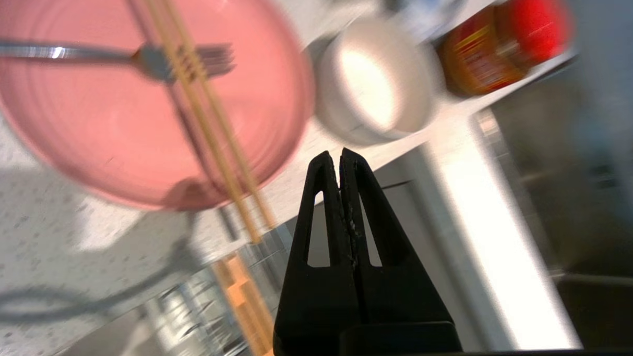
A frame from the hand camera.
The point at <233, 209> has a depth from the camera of 265 millimetres.
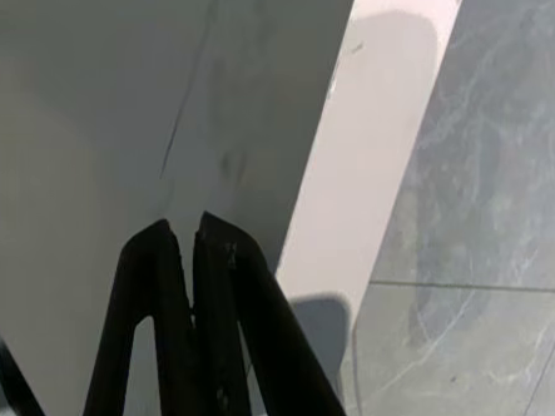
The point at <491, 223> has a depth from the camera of 1350 millimetres.
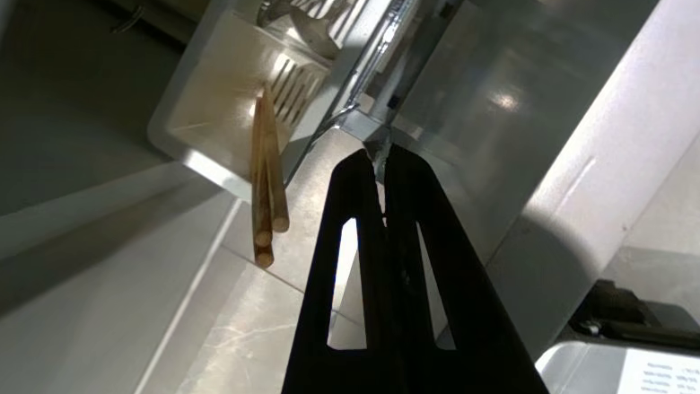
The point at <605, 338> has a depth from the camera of 663 millimetres.
